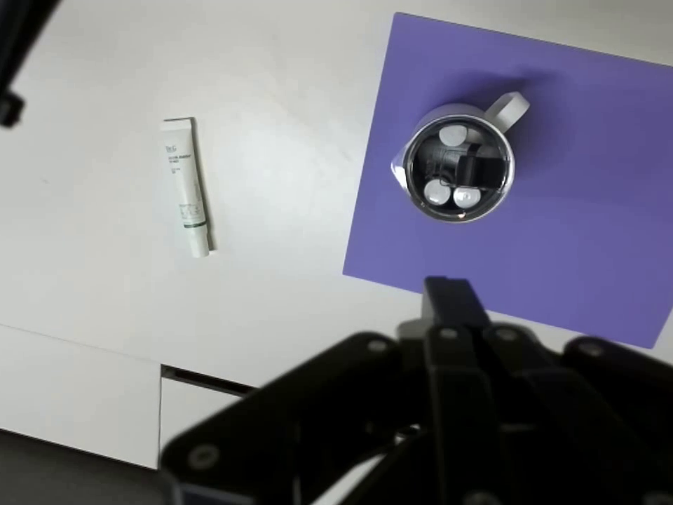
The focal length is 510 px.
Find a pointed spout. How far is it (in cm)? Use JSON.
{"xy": [400, 167], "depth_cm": 40.0}
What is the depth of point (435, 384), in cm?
9.9
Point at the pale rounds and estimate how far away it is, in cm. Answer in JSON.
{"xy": [452, 135], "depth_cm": 39.4}
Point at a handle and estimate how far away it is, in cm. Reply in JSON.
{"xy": [509, 111], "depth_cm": 38.9}
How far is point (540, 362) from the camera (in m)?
0.114
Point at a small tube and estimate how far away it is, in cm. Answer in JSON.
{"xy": [186, 182], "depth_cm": 52.6}
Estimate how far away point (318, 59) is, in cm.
47.7
